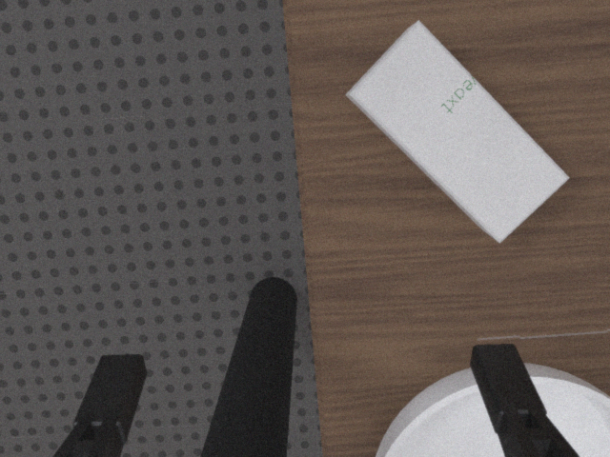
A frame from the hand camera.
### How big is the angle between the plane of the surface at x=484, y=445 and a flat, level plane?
0 degrees

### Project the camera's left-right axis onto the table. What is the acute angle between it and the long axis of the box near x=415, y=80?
43 degrees

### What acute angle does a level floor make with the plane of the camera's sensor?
13 degrees

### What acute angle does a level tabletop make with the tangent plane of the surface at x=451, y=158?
0 degrees

